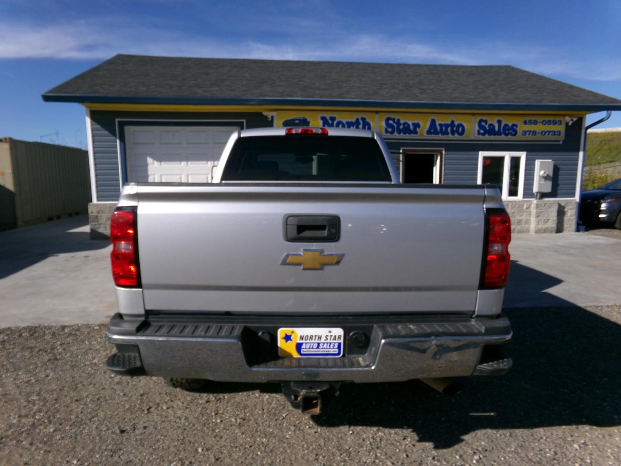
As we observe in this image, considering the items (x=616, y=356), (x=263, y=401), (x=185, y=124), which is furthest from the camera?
(x=185, y=124)

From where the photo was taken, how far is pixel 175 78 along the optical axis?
11.8 m

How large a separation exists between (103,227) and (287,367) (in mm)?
9802

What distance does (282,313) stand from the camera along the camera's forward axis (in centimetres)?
246

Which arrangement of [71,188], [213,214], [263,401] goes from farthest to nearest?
[71,188] > [263,401] > [213,214]

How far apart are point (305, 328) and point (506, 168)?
1110cm

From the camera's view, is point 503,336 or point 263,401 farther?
point 263,401

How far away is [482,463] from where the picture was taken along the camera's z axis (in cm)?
253

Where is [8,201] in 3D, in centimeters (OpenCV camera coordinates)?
(-872, -90, 1236)

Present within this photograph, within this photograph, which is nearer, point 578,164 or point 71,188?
point 578,164

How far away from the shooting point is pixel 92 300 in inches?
224

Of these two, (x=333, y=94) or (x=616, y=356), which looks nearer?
(x=616, y=356)

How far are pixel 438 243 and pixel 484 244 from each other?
0.85 feet

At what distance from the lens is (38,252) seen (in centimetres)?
897

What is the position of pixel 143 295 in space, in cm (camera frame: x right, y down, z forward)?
(-94, 35, 241)

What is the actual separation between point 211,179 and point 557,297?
15.9 feet

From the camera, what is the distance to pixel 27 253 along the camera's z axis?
28.9 feet

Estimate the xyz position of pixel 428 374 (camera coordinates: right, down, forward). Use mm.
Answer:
(657, 787, 2385)

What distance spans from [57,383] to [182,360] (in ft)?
6.00

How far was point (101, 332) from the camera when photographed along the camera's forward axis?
456 cm

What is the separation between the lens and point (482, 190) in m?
2.42

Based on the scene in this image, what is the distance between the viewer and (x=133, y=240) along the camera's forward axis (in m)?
2.35

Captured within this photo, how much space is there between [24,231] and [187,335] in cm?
1222
